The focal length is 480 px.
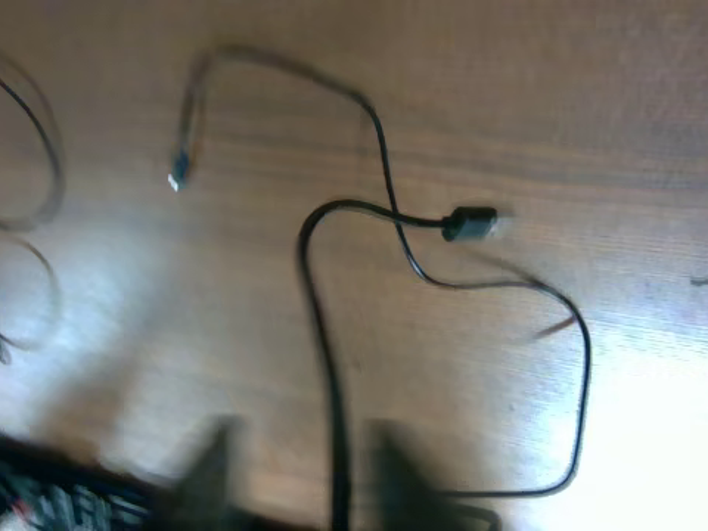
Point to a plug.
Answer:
(471, 226)

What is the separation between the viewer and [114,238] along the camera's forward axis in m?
0.373

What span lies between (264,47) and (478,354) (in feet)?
0.817

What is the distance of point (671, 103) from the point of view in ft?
0.882

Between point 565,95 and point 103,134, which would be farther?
point 103,134

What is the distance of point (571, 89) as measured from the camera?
276mm

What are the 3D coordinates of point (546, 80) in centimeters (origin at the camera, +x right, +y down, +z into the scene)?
(10.7, -10.4, 27.7)

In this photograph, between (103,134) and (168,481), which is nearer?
(103,134)

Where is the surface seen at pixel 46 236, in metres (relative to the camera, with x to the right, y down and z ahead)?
(-0.266, -0.025, 0.389)

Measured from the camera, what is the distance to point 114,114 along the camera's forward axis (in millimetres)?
339

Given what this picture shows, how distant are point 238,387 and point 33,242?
0.221m

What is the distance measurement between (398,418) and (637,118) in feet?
0.817

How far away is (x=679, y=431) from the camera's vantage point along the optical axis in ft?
1.069

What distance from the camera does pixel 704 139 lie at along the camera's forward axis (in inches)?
10.68

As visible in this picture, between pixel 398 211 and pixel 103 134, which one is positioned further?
pixel 103 134

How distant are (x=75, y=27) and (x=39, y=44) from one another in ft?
0.123

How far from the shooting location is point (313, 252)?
340 millimetres

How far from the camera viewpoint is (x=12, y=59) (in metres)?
0.343
